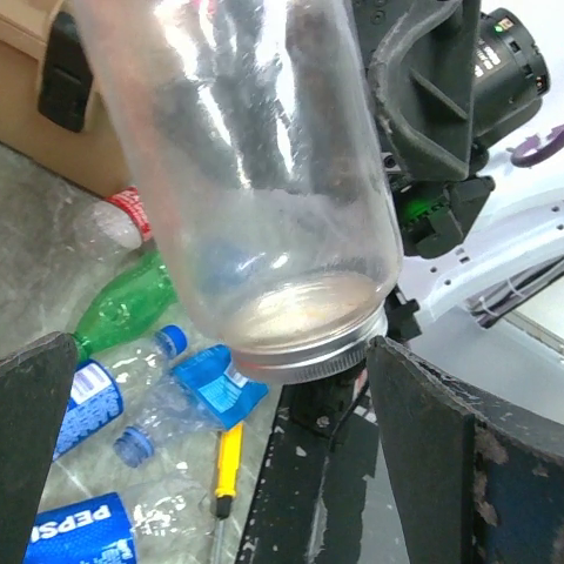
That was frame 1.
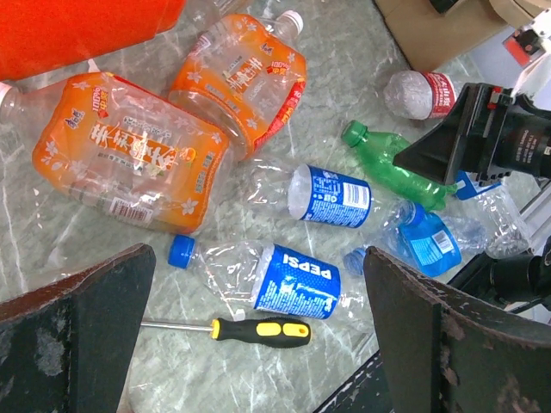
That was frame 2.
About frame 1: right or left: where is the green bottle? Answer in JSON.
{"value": "left"}
